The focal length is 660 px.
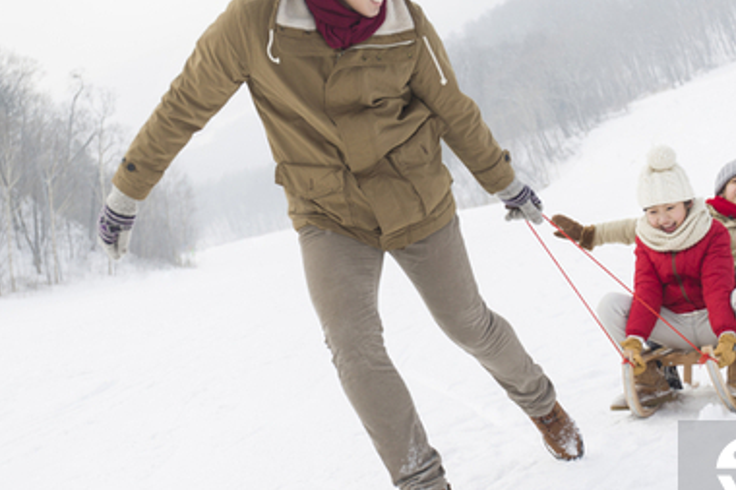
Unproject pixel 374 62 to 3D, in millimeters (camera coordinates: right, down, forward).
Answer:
(24, -651, 2322)

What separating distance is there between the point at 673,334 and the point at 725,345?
1.13 feet

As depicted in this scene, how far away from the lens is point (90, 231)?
113 feet

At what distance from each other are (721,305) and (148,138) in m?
2.55

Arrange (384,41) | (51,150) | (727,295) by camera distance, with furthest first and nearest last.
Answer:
(51,150)
(727,295)
(384,41)

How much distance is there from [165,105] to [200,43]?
26 centimetres

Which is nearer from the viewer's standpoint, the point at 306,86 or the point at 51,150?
the point at 306,86

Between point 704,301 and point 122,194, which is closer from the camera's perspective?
point 122,194

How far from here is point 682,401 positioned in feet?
10.7

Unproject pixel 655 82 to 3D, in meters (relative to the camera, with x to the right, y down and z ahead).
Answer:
(26.24, -14.87, 59.36)

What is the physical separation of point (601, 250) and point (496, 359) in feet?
28.1

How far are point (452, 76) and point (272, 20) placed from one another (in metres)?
0.74

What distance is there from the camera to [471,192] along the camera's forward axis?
50.1 metres

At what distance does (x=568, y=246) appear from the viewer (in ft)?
36.9

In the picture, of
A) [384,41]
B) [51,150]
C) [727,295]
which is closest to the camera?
[384,41]

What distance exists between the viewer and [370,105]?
2.38 metres

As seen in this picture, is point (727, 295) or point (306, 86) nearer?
point (306, 86)

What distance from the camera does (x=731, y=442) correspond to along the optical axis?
2577 millimetres

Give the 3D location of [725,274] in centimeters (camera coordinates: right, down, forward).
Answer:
(162, 13, 302)

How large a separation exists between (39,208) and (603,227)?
34.4 m

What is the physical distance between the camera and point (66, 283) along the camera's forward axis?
28.1 meters

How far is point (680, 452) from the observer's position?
2.61 meters

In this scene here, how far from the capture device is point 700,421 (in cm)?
290
